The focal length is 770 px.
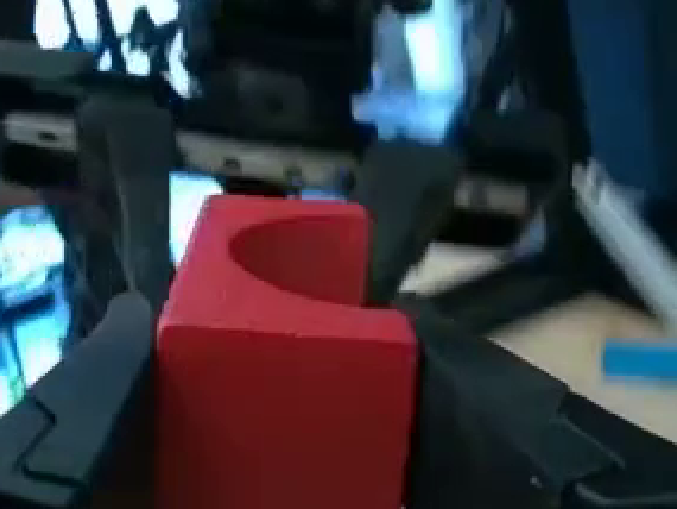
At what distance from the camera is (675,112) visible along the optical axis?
2.392 ft

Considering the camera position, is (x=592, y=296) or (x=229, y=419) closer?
(x=229, y=419)

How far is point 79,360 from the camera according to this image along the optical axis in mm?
81

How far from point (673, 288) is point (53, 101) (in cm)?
49.4

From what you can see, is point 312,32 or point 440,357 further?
point 312,32

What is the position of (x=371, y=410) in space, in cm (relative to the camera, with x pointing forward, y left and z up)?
(8.9, -0.3, -1.7)

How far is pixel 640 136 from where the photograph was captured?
28.40 inches

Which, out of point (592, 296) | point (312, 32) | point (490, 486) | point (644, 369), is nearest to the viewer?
point (490, 486)

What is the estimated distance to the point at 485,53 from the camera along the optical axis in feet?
1.964

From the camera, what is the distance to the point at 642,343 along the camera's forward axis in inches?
22.28

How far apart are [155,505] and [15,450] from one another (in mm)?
31

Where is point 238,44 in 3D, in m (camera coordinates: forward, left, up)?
(0.235, 0.031, 0.066)

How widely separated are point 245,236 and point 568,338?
53.4cm

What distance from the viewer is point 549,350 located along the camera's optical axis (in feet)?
1.998

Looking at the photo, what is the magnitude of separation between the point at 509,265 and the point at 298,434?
61.3 cm

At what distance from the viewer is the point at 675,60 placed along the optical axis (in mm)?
718

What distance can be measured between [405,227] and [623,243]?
1.426 ft

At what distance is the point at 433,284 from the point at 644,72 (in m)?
0.258

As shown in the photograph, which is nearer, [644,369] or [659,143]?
[644,369]

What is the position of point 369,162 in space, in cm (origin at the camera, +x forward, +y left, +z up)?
(22.8, -0.8, 2.7)

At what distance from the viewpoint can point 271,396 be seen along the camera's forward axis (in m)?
0.087

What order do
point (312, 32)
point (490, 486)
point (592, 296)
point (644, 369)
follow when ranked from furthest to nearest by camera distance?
point (592, 296) > point (644, 369) > point (312, 32) > point (490, 486)

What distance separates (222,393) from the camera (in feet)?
0.283
